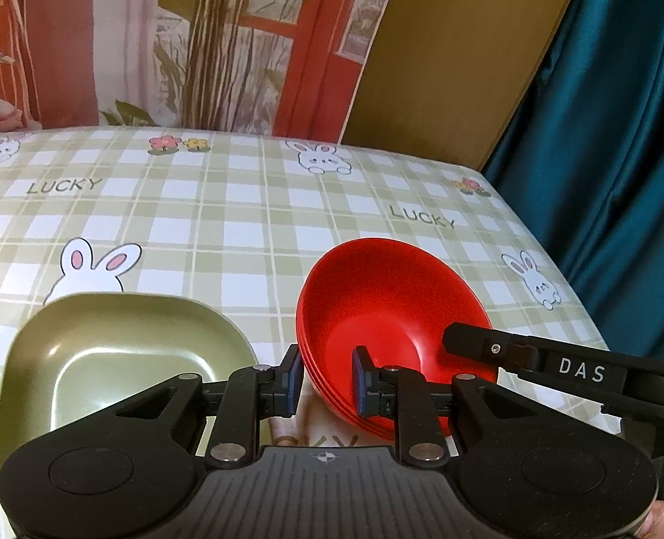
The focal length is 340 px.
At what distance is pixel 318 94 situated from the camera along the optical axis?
39.9 cm

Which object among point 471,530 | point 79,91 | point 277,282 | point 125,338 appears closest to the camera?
point 471,530

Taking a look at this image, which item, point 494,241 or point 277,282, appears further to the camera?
point 494,241

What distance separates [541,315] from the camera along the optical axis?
0.972ft

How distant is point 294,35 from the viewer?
0.330 metres

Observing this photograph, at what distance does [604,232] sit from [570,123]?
18.1 cm

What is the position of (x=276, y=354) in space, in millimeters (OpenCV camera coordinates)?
(-33, 50, 191)

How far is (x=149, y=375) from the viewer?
0.149 meters

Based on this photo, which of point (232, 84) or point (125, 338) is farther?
point (232, 84)

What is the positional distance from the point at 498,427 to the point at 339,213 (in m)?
0.263

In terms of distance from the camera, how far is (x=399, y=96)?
42.1 centimetres

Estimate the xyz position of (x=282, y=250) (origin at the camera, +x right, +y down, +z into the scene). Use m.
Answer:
(-0.037, -0.014, 0.253)

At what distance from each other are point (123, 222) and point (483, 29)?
50.5 centimetres

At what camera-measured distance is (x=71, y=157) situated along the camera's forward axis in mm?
260

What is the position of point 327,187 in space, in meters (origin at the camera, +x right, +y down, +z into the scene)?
(-0.005, -0.084, 0.335)

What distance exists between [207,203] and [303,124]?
22.7cm

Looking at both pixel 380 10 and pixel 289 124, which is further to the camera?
pixel 289 124

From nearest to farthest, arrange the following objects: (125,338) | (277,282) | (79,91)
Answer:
(125,338)
(277,282)
(79,91)

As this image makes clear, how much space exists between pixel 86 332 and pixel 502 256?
0.385m

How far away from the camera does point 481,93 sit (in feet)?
1.419

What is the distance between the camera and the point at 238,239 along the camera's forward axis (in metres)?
0.248

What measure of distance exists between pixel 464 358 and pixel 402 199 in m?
0.231

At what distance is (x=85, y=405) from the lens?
0.404 ft
